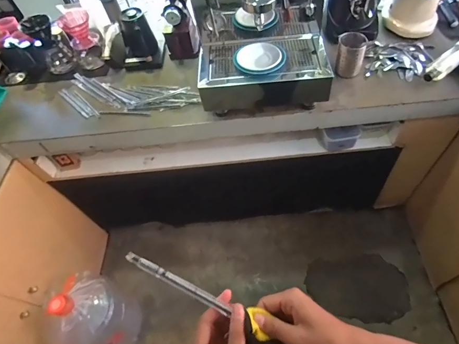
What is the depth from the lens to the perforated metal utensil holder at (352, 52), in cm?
108.1
